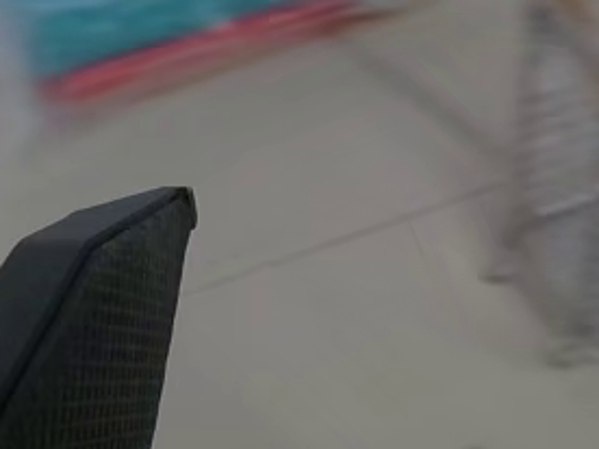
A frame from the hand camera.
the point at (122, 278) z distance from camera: 0.082 meters
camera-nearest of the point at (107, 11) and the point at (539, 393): The point at (539, 393)
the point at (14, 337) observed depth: 0.068 meters
